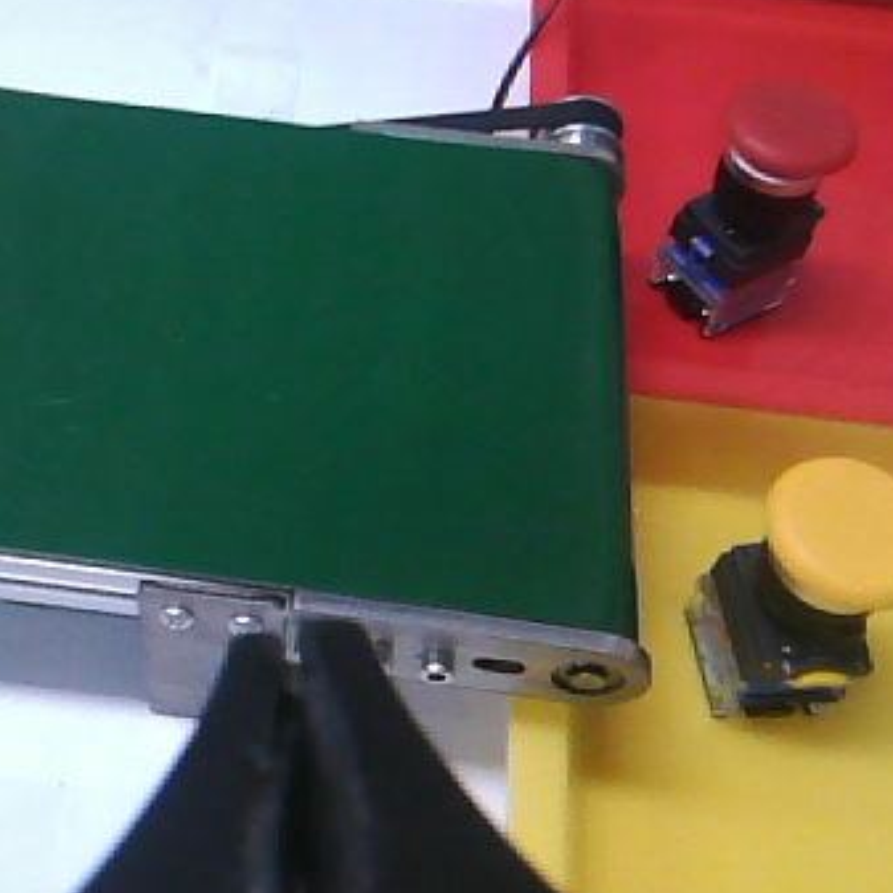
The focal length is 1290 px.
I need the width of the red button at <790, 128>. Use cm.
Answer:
3.4 cm
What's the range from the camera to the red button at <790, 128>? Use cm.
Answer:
36.5 cm
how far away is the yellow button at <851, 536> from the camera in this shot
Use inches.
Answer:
11.4 in
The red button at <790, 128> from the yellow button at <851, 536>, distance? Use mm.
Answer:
130 mm
